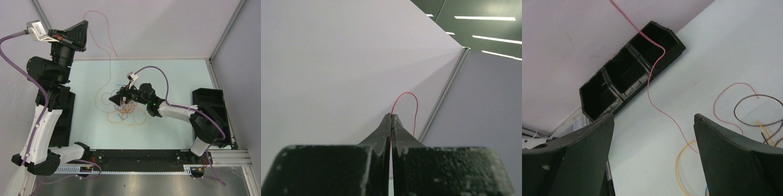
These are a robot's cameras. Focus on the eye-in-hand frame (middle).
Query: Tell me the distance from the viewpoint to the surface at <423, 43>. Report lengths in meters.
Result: Around 0.761m.
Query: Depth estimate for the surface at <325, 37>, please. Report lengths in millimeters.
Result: 518mm, roughly.
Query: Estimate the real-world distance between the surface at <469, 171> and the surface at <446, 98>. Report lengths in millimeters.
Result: Somewhere around 1036mm.
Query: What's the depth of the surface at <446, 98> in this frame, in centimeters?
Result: It's 101.4cm away.
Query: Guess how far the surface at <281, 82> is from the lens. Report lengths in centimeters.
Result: 50.0cm, roughly.
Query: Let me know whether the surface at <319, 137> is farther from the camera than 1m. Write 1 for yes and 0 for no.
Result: 0
